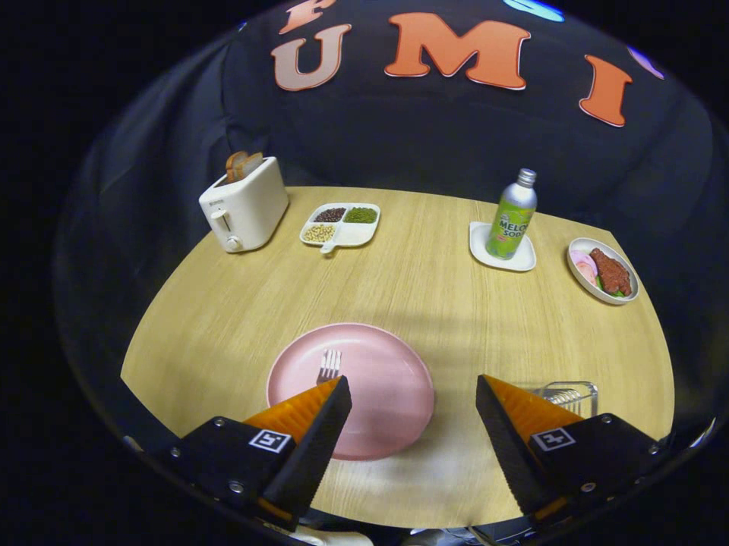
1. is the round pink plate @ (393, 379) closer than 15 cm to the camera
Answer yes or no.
No
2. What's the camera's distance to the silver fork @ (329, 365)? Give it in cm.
Close to 32 cm.
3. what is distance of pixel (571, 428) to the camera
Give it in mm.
47 mm.
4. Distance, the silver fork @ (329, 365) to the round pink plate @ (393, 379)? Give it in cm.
That's roughly 9 cm.
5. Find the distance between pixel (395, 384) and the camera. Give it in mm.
The camera is 289 mm from pixel (395, 384).
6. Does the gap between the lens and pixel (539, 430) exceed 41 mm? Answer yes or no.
Yes
